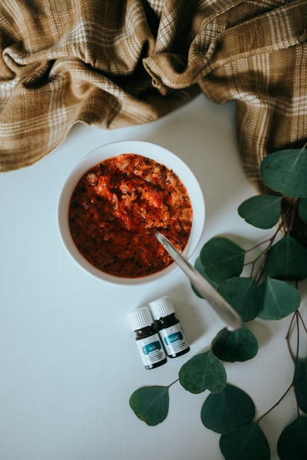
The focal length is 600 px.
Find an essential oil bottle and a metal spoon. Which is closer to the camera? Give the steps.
Essential oil bottle: pixel (169, 327), depth ≈ 58.9 cm
Metal spoon: pixel (203, 286), depth ≈ 45.7 cm
Depths: 45.7 < 58.9
Answer: metal spoon
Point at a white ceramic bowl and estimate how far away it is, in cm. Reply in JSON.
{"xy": [153, 156], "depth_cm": 57.1}
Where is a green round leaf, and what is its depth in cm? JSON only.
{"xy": [227, 410], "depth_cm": 60.3}
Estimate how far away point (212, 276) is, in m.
0.593
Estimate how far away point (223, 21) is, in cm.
55.8
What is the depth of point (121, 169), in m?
0.571
